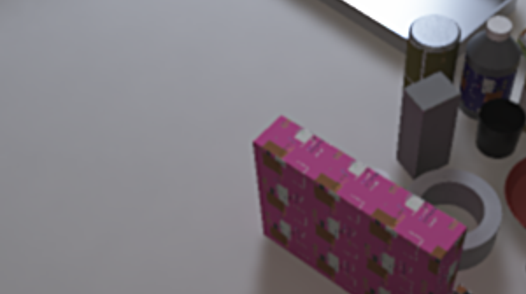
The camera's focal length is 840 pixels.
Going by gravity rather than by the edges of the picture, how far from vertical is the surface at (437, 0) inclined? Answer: 90 degrees
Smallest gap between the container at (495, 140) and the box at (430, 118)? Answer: 4 cm
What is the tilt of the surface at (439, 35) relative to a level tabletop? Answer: 1 degree
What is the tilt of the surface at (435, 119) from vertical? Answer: 0 degrees
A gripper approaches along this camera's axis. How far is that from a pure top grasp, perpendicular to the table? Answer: 39 degrees
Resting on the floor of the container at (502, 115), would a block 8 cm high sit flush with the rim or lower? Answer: no
